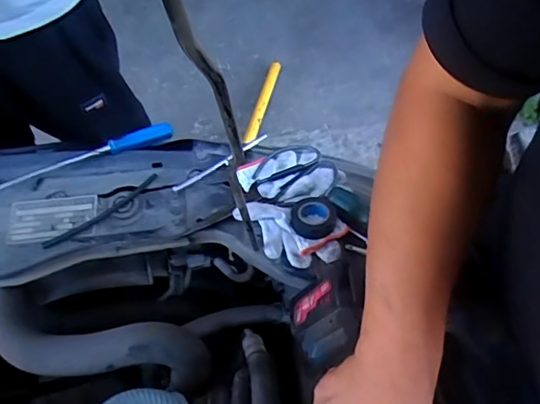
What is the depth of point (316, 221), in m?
0.591
